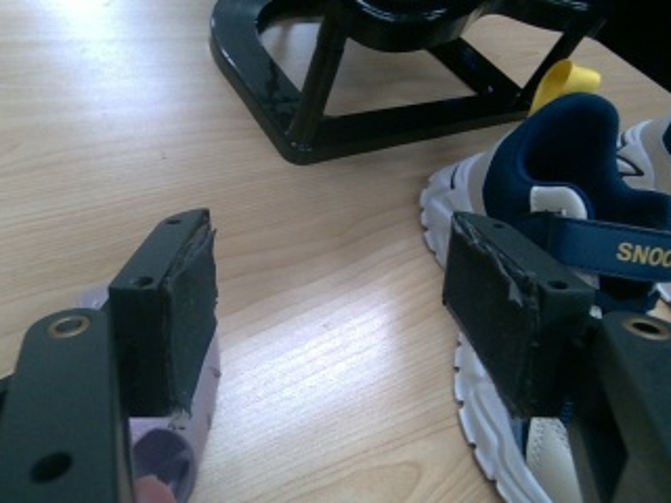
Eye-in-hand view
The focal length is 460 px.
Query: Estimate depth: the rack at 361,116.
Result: 329 mm
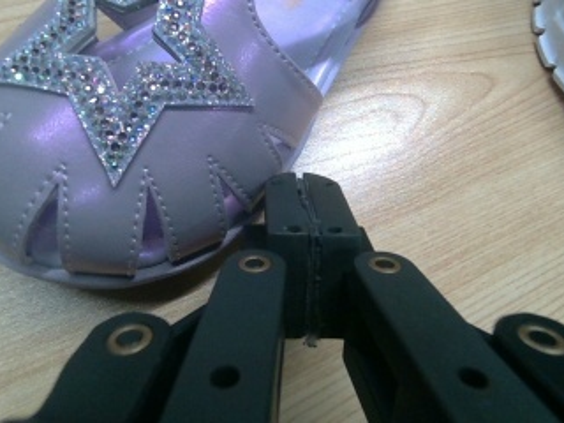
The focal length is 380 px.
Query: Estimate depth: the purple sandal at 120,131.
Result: 80 mm
